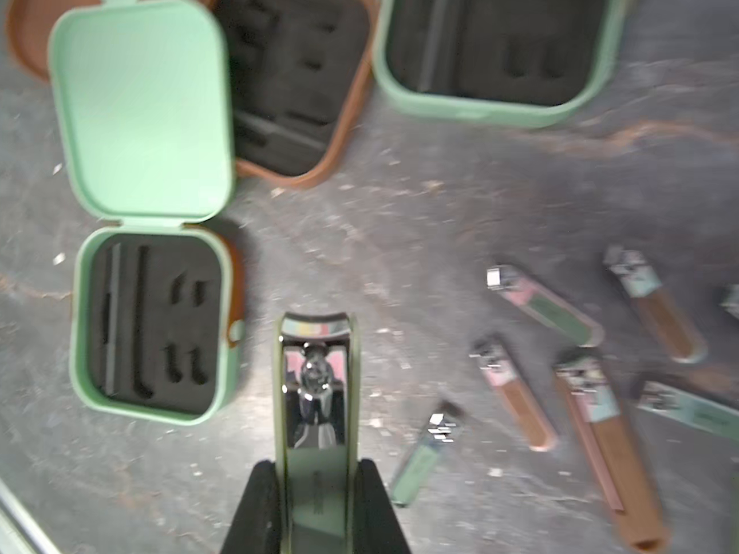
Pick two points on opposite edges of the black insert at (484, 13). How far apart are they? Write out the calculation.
Actual span ≈ 9.9 cm
Opposite edges: (395, 4), (600, 25)
Span in the image = sqrt((600 - 395)^2 + (25 - 4)^2) = 206 px
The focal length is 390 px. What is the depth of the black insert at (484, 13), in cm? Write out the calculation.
Distance = focal length * actual span / span in the image = 390 * 9.9 / 206 = 18.7 cm
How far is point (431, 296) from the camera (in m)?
0.212
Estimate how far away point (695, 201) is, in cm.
18.5
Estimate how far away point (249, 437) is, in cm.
23.6
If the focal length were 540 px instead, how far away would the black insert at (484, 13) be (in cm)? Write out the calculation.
Distance = focal length * actual span / span in the image = 540 * 9.9 / 206 = 26.0 cm
